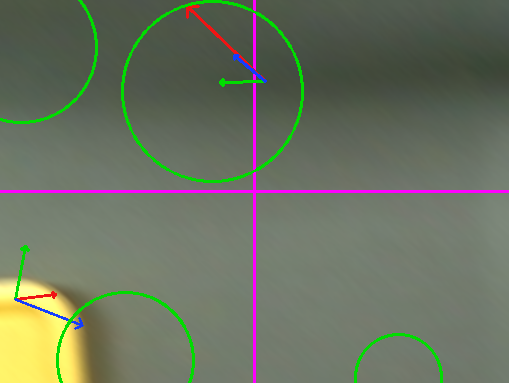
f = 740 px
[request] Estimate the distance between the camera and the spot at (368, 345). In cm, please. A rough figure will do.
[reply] 55 centimetres
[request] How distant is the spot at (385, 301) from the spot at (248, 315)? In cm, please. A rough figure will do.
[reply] 11 centimetres
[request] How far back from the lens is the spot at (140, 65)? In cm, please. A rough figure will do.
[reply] 57 centimetres
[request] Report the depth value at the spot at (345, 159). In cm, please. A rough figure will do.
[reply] 56 centimetres
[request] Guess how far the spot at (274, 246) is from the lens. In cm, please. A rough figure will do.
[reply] 56 centimetres
